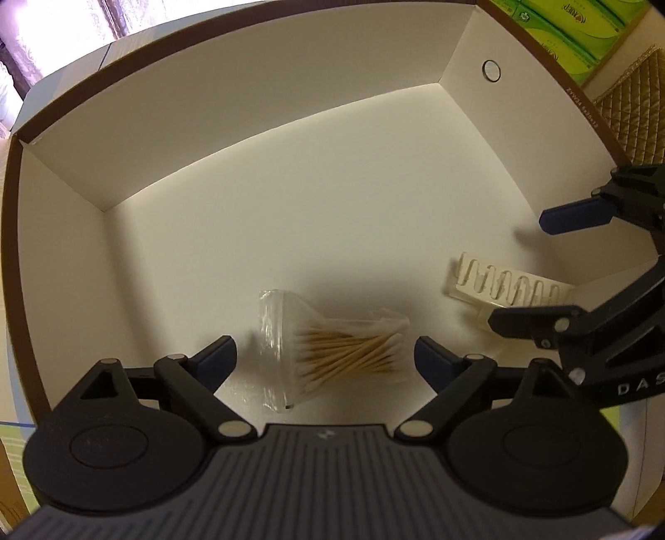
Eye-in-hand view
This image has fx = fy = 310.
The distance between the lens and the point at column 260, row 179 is 8.7 inches.
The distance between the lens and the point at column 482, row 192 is 9.3 inches.
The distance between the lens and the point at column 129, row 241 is 7.8 inches.
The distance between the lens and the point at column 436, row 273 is 8.4 inches.
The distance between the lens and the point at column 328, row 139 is 9.2 inches.
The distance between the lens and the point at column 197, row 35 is 4.7 inches.
